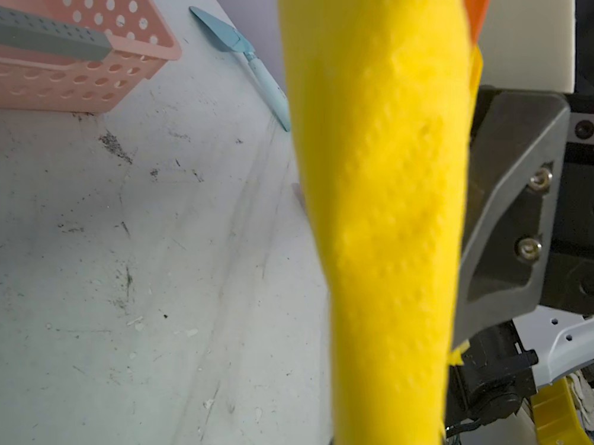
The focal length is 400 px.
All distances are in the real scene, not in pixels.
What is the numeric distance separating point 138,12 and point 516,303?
0.336 metres

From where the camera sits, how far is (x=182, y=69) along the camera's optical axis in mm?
476

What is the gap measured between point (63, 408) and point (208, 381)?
85 millimetres

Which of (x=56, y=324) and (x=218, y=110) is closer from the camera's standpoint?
(x=56, y=324)

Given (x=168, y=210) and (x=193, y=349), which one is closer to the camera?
(x=193, y=349)

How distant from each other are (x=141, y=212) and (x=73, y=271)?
0.070 metres

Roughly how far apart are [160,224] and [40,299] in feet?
0.321

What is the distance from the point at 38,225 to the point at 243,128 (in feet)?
0.871

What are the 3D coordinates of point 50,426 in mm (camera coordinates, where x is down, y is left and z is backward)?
(92, 114, -230)

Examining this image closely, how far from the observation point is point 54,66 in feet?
0.920

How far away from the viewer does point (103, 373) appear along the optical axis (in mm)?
258

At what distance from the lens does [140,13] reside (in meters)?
0.334

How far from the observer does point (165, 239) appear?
339 mm

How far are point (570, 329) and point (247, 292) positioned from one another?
0.297 metres

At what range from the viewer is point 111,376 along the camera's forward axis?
0.260m

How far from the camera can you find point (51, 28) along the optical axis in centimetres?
24.4

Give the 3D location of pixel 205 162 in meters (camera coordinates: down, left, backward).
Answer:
(-0.056, 0.084, -0.421)

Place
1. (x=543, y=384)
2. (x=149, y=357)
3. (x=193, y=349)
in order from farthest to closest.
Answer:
(x=543, y=384) > (x=193, y=349) > (x=149, y=357)

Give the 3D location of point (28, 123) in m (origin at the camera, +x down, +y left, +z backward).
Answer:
(-0.063, 0.172, -0.312)

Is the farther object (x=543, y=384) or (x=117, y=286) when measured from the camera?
(x=543, y=384)

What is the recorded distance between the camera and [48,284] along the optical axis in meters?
0.265

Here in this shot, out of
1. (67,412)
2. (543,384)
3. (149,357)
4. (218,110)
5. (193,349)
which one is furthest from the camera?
(218,110)

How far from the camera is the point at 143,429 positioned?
0.843 ft
